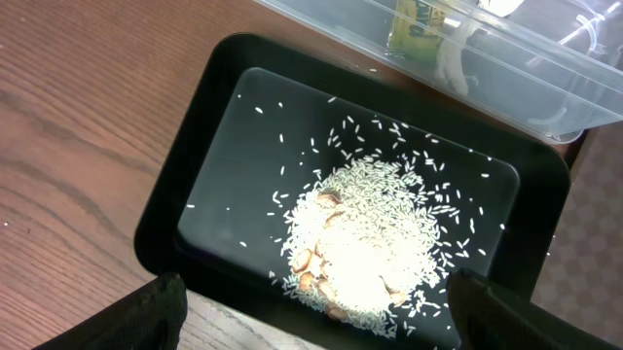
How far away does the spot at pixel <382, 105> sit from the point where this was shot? ~0.255 metres
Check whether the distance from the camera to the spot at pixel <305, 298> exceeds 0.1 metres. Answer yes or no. yes
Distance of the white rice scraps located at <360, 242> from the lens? ~0.253 metres
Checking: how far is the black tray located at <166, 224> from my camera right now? ~0.251 metres
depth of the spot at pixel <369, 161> ~0.260 metres
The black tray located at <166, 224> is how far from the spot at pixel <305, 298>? ~0.125 metres
